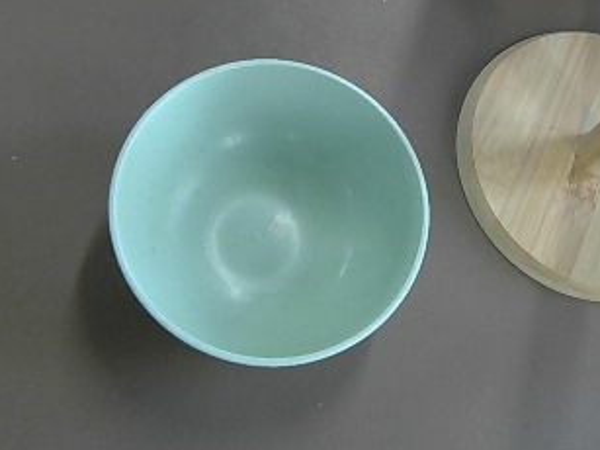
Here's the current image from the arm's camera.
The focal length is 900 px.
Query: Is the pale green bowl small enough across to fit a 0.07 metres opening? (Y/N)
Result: N
